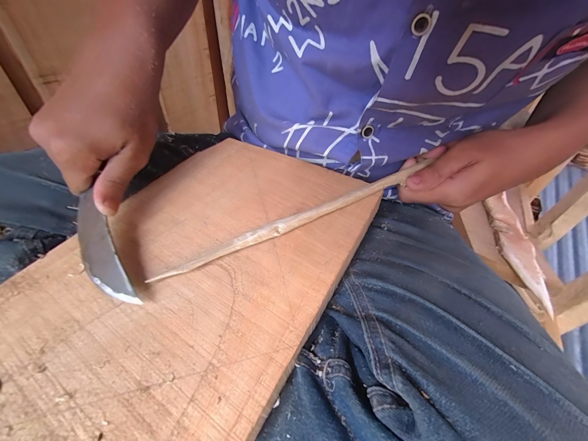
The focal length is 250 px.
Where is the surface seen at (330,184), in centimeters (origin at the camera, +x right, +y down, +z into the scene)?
(3.5, -3.5, 24.4)

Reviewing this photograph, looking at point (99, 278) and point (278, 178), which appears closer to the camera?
point (99, 278)

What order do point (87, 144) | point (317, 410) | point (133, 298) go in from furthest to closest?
1. point (87, 144)
2. point (133, 298)
3. point (317, 410)

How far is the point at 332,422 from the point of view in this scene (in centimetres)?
12.5

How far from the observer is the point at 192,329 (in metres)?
0.157

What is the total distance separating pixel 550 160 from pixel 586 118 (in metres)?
0.044

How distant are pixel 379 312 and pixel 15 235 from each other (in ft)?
0.917

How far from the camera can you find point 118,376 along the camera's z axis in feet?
0.463

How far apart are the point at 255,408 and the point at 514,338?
0.480ft

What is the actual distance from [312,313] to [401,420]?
0.070 metres

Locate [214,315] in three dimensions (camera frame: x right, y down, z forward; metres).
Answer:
(-0.051, 0.061, 0.162)

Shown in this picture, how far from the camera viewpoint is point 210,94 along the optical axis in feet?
1.779

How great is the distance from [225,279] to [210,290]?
0.038 feet

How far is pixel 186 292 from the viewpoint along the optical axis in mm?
173

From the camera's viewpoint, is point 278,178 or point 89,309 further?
point 278,178

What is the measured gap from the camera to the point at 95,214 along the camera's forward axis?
0.191 metres

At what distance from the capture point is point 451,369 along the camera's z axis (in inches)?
4.78

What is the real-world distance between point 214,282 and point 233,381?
6.3cm

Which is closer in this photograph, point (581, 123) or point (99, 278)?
point (99, 278)

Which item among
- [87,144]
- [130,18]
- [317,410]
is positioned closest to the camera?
[317,410]

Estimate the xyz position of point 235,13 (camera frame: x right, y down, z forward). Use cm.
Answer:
(-6.7, -24.0, 29.4)

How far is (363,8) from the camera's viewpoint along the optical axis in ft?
0.575

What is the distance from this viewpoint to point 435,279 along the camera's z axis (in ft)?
0.571
